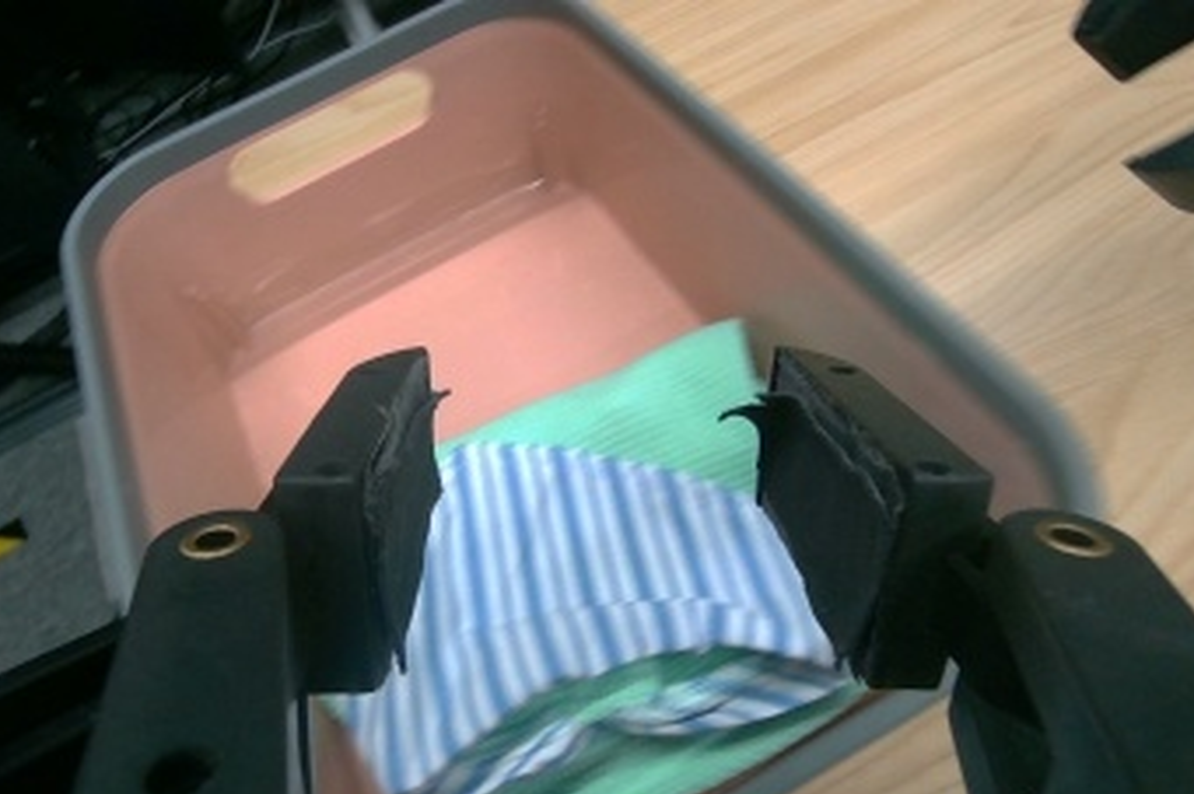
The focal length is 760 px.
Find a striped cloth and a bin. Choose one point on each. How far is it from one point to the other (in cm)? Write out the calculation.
Striped cloth: at (611, 568), depth ≈ 22.2 cm
Bin: at (477, 197), depth ≈ 33.6 cm
Difference in the image plane ≈ 15.0 cm
Depth difference = 33.6 − 22.2 = 11.4 cm
Straight-line distance = √(difference in the image plane² + depth difference²) = √(15.0² + 11.4²) = 18.8 cm
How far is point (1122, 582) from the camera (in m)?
0.064
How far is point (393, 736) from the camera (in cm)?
19.5
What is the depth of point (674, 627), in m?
0.200
